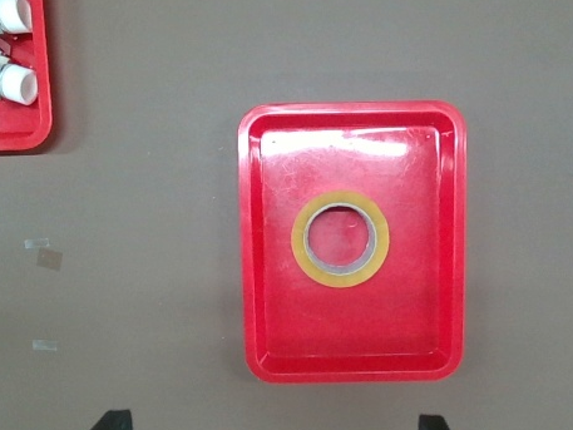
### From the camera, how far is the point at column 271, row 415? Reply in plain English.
Estimated at 61.2 cm.

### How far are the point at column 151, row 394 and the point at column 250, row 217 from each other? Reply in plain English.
Straight line: 26.9 cm.

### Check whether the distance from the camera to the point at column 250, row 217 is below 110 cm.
Yes

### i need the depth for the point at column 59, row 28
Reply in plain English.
Looks like 61.1 cm.

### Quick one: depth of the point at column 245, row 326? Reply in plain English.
58.0 cm or so.

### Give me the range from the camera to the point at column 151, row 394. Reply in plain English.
Roughly 62.1 cm from the viewpoint.

